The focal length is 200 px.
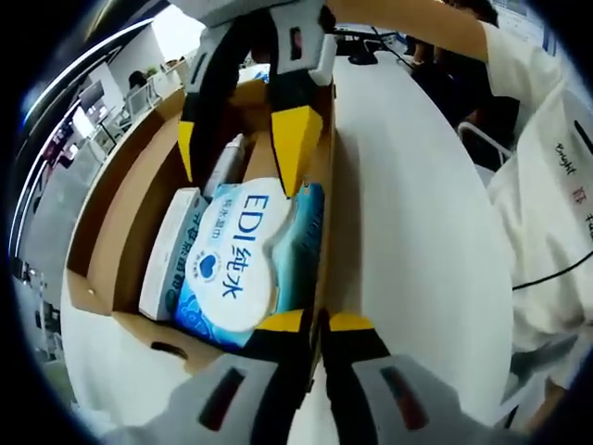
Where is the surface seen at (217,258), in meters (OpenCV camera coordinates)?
(-0.062, 0.022, 0.118)

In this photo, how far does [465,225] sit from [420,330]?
12.9cm

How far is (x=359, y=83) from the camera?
340 mm

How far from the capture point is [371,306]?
15.5 cm

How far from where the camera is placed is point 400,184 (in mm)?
208

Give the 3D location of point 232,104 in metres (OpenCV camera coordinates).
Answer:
(-0.110, -0.170, 0.220)

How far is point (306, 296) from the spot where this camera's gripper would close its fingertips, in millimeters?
3

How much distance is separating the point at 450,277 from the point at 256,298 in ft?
0.582

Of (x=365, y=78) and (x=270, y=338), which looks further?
(x=365, y=78)

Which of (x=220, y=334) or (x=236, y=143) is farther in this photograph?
(x=236, y=143)

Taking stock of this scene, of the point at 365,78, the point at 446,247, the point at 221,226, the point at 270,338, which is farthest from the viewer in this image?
the point at 365,78

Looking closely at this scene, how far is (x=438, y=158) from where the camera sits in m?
0.221

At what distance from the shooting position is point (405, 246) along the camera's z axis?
0.575 feet

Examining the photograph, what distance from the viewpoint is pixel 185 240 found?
0.138 m

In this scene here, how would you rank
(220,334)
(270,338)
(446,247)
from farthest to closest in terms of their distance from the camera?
(446,247) > (220,334) > (270,338)

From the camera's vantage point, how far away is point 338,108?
291 millimetres

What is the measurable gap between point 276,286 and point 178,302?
87 millimetres

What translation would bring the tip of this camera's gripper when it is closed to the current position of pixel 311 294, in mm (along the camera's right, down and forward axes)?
(3, -3, 5)

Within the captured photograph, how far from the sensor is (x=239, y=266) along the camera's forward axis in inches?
4.46

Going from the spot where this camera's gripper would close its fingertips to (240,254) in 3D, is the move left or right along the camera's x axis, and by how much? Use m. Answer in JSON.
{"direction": "left", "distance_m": 0.042}

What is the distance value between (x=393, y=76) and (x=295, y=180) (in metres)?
0.500

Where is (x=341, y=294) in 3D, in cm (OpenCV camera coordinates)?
(2.7, 6.0, 16.3)

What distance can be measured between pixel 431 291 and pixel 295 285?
0.424ft

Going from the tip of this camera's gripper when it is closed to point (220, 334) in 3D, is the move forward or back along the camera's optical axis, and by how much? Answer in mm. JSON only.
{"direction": "back", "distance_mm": 20}

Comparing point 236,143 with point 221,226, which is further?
point 236,143

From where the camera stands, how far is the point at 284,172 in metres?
0.098

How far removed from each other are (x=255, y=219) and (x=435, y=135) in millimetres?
300
